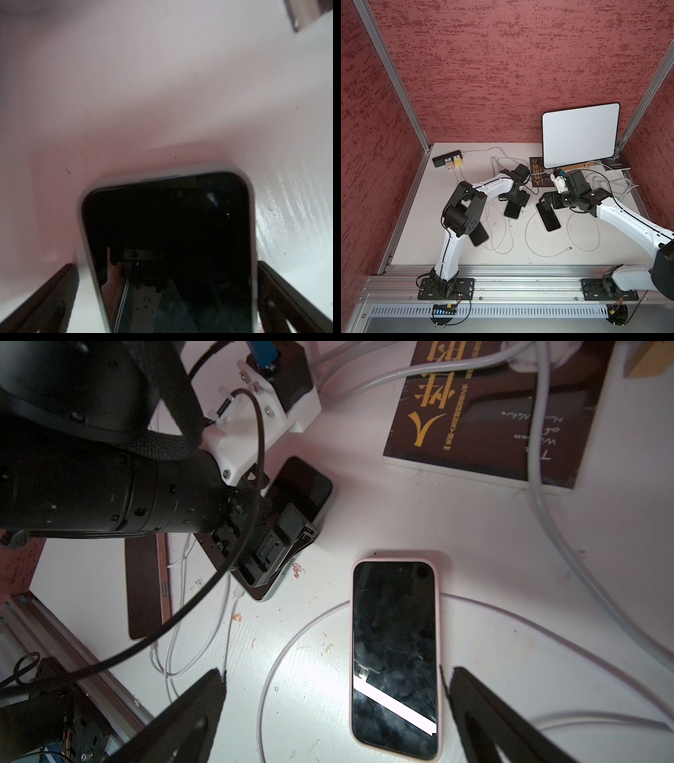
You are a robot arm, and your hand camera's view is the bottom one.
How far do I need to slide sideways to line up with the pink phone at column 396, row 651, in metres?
right by 0.053 m
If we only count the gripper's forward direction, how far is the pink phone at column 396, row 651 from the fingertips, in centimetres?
8.0 cm
